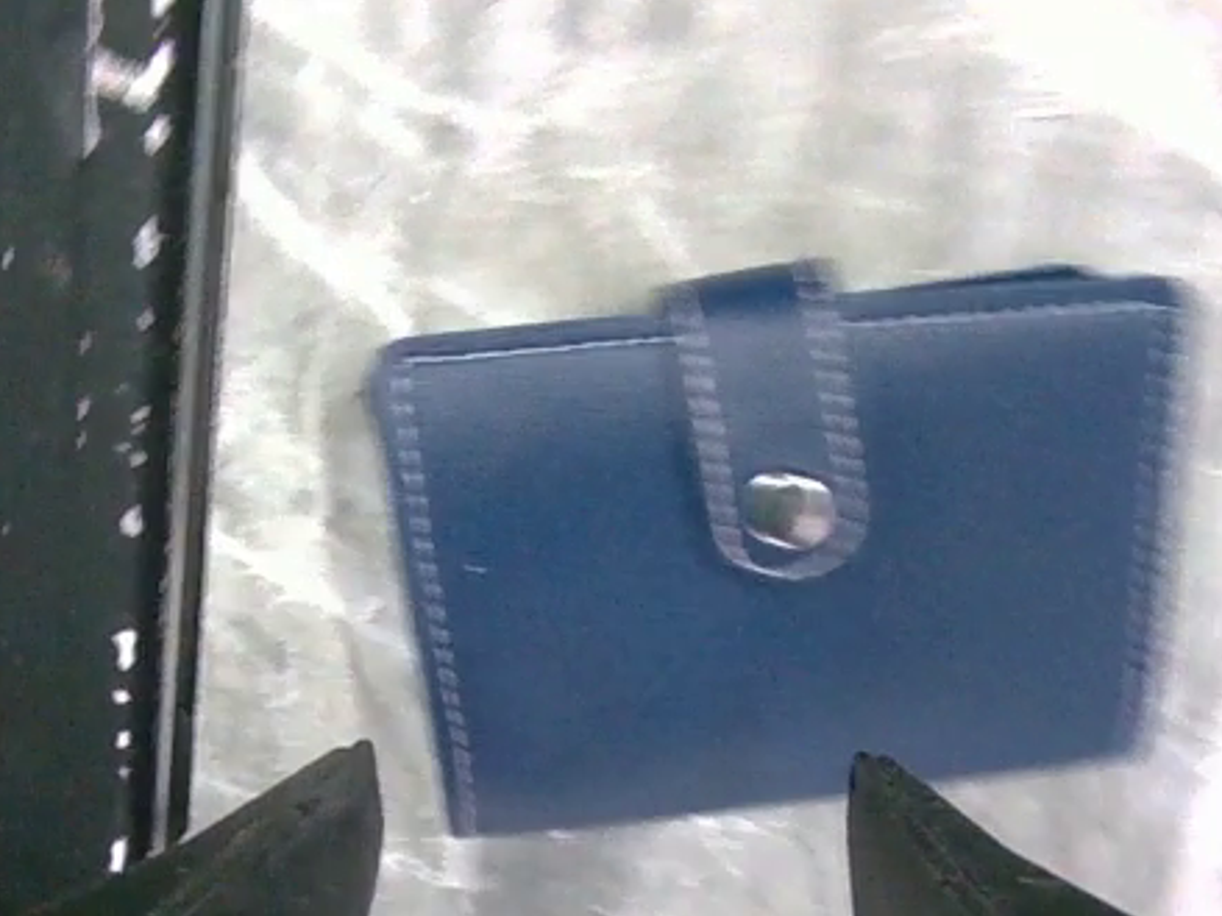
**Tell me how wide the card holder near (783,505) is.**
roughly 10.3 cm

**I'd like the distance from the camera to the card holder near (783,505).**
That's 15.7 cm.

